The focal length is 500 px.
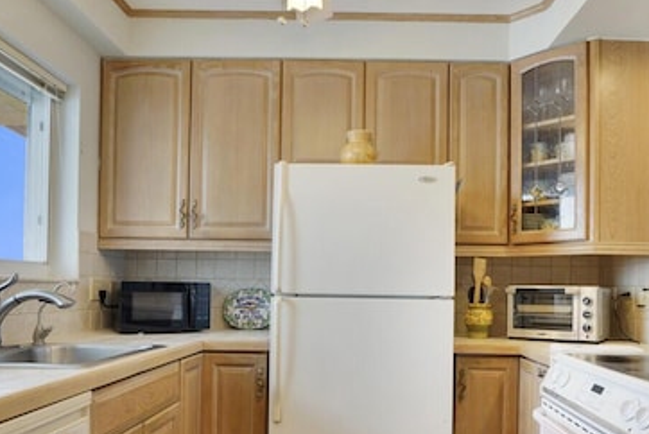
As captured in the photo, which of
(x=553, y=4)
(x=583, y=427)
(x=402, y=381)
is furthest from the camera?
(x=553, y=4)

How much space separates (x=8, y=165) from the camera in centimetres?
224

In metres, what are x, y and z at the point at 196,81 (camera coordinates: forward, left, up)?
(2.65, 0.62, 0.65)

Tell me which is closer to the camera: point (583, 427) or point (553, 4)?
point (583, 427)

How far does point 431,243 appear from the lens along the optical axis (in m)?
1.95

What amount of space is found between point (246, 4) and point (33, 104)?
3.51ft

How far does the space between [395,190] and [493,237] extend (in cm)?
70

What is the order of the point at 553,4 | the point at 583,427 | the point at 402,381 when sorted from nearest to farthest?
the point at 583,427 → the point at 402,381 → the point at 553,4

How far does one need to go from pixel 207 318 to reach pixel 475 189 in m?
1.49

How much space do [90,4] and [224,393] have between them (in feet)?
5.75

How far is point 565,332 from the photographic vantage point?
2084 mm

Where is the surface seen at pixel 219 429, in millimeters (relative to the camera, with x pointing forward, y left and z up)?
(2086, 447, -922)

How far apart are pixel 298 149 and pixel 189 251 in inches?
33.8

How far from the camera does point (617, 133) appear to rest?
213 cm

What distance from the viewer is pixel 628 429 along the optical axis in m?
1.06

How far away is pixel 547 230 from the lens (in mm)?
2248

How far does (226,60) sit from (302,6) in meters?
1.12

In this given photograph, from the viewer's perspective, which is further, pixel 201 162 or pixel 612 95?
pixel 201 162

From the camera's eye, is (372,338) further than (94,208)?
No

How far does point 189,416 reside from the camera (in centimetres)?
197

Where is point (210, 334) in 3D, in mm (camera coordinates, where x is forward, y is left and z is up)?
(2376, 535, -572)

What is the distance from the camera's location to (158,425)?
66.6 inches

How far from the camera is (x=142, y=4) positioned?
261 centimetres
